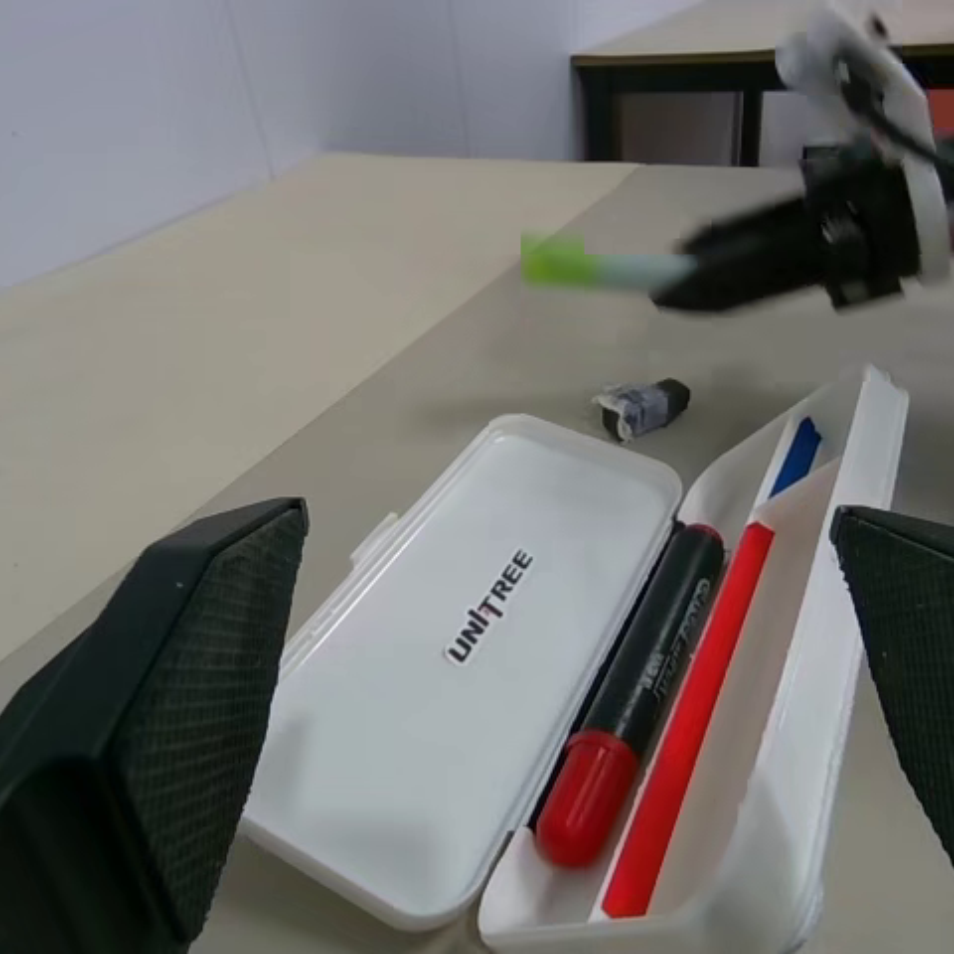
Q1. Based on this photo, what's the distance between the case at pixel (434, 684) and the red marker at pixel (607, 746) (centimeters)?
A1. 6.3 cm

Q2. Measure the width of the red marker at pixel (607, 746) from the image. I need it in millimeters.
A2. 18 mm

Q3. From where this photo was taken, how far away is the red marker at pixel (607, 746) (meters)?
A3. 0.203 m

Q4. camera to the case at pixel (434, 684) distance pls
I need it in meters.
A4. 0.242 m

